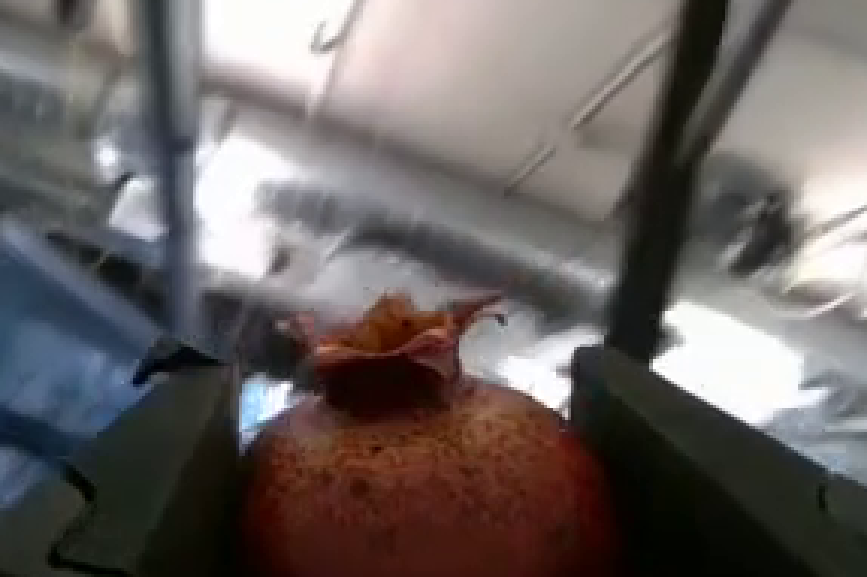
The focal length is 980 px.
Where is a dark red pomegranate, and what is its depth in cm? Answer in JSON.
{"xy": [424, 536], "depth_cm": 8.1}
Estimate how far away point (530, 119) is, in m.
3.591
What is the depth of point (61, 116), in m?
4.206
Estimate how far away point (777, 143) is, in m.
3.206
